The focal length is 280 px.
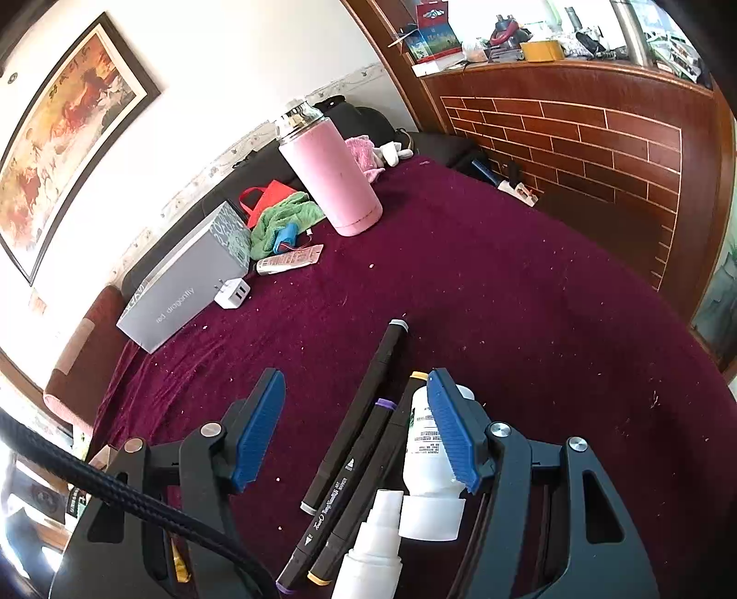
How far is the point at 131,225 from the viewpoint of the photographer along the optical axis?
1300 mm

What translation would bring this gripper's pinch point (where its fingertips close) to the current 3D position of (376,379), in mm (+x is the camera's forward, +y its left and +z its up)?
(43, -13, -12)

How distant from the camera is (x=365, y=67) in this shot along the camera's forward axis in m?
1.196

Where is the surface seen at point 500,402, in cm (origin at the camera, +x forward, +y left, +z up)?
(13.4, -8.1, -5.5)

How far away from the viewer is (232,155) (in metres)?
1.312

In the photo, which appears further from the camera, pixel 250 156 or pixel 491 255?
pixel 250 156

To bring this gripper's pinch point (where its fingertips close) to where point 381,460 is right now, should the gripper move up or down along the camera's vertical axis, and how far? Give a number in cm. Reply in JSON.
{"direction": "down", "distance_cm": 4.8}

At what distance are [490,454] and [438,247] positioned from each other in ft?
0.665

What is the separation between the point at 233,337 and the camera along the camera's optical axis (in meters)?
0.321

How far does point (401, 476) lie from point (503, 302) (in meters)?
0.127

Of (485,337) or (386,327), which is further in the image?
(386,327)

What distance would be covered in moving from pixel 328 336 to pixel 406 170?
26.9 centimetres

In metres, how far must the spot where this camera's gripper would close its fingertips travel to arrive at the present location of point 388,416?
0.042

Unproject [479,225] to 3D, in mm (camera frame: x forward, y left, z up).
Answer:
(231, -113, 69)

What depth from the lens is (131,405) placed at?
35.6 cm

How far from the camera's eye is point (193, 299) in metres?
0.409

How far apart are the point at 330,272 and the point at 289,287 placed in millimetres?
57

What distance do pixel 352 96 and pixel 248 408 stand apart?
5.487 ft

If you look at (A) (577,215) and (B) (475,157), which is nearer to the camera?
(A) (577,215)

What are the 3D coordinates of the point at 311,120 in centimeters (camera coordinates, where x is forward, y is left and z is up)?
(24.6, 4.3, 18.5)

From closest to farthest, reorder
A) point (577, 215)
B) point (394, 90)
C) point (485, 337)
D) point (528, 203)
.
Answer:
1. point (485, 337)
2. point (577, 215)
3. point (528, 203)
4. point (394, 90)

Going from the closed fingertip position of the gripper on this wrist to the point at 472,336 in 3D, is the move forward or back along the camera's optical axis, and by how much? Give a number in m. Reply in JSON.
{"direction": "forward", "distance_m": 0.042}

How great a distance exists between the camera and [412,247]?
0.264m

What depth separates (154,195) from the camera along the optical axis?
1267mm

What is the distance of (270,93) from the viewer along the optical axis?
1.172 meters

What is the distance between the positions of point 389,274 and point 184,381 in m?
0.289

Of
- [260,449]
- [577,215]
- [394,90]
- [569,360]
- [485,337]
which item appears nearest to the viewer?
[260,449]
